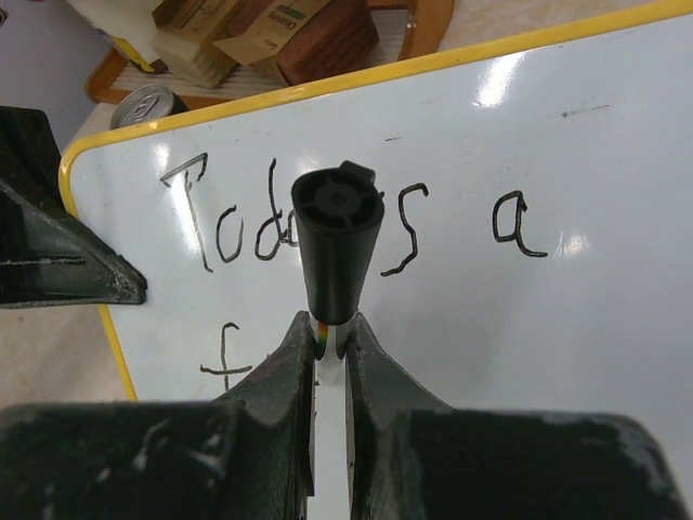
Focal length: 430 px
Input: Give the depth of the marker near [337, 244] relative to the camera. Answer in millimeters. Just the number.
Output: 73
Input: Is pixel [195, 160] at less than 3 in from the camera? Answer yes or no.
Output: No.
